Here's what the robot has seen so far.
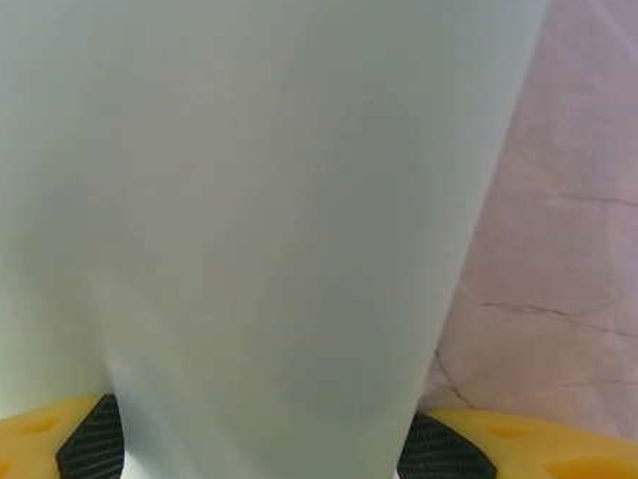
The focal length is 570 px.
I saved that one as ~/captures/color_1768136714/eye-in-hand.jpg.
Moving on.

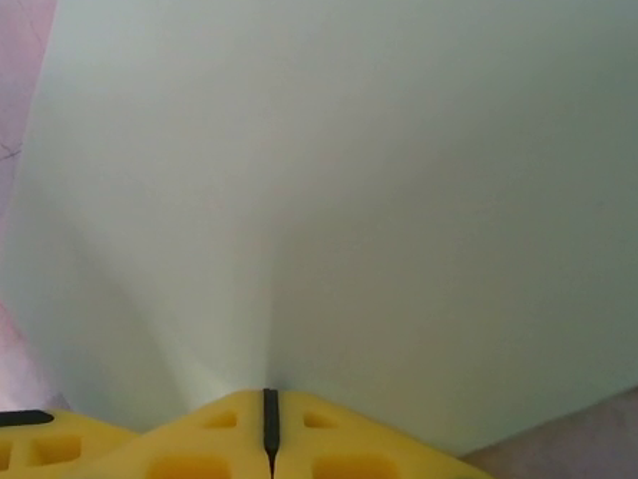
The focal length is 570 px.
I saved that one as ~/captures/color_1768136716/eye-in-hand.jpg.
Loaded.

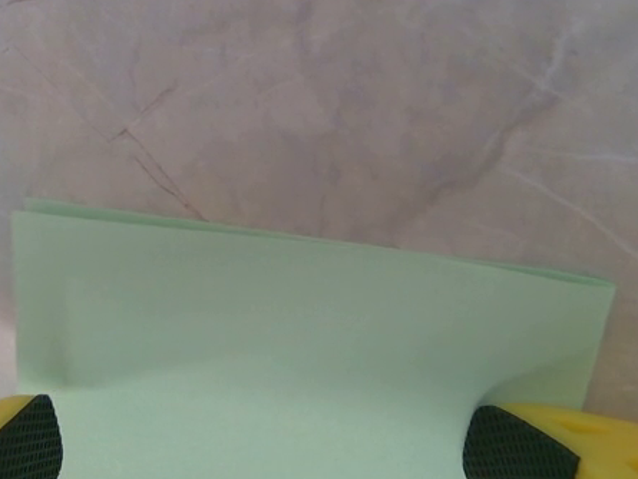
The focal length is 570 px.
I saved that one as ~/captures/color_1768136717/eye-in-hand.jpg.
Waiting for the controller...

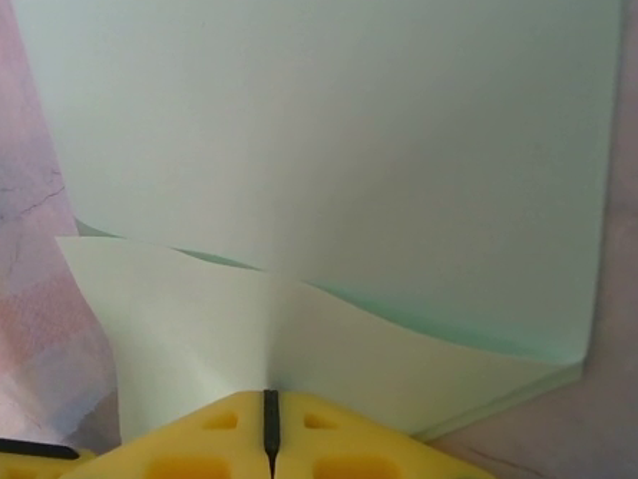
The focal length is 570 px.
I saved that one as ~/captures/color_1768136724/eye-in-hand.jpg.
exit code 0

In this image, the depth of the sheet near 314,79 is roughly 0.066 m.
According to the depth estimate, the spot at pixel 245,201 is 0.081 m from the camera.
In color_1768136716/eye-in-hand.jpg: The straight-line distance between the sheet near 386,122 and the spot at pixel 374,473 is 0.044 m.
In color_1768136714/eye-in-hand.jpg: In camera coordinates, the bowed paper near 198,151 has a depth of 0.062 m.
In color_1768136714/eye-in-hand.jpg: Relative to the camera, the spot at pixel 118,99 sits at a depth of 0.060 m.
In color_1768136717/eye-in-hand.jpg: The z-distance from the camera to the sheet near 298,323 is 0.093 m.
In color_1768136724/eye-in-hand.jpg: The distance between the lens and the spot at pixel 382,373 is 0.078 m.
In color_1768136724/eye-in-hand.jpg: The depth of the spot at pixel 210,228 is 0.089 m.
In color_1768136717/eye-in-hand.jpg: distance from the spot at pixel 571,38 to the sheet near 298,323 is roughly 0.056 m
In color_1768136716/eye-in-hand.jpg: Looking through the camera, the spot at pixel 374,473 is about 0.073 m away.
